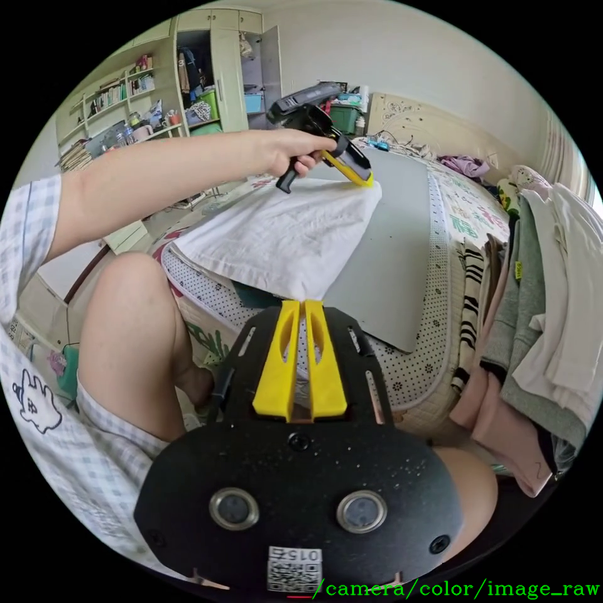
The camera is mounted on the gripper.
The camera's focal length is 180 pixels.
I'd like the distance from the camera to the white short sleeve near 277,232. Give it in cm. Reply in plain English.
The picture puts the white short sleeve near 277,232 at a depth of 28.2 centimeters.
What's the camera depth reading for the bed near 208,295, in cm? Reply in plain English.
From the look of it, the bed near 208,295 is 23.8 centimeters from the camera.
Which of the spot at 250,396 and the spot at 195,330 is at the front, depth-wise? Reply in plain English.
Of the two, the spot at 250,396 and the spot at 195,330, the one nearest the camera is the spot at 250,396.
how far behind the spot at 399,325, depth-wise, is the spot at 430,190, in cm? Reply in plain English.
The depth of the spot at 430,190 exceeds that of the spot at 399,325 by 29.3 centimeters.
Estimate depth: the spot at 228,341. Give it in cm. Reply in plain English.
In camera coordinates, the spot at 228,341 has a depth of 24.9 centimeters.
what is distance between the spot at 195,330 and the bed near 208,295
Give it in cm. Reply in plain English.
The segment joining the spot at 195,330 and the bed near 208,295 has a length of 10.6 centimeters.
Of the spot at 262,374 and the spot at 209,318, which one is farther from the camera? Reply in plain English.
As for the spot at 209,318 and the spot at 262,374, the farther away is the spot at 209,318.
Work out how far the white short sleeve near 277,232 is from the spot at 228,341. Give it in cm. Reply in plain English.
From the white short sleeve near 277,232 to the spot at 228,341 it is 19.3 centimeters.
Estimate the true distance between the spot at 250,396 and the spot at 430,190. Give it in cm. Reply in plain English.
distance from the spot at 250,396 to the spot at 430,190 is roughly 82.2 centimeters
